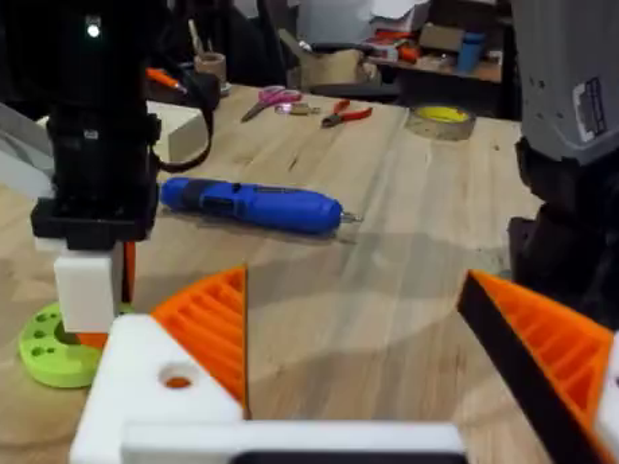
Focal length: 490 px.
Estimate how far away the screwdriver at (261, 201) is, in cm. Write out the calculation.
True size ≈ 4.2 cm
Edge pixels: (258, 225), (263, 186)
Apparent size = sqrt((263 - 258)^2 + (225 - 186)^2) = 39 px
Distance = focal length * true size / apparent size = 490 * 4.2 / 39 = 52.8 cm
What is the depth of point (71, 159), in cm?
27.9
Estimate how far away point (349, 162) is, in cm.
70.2
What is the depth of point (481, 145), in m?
0.766
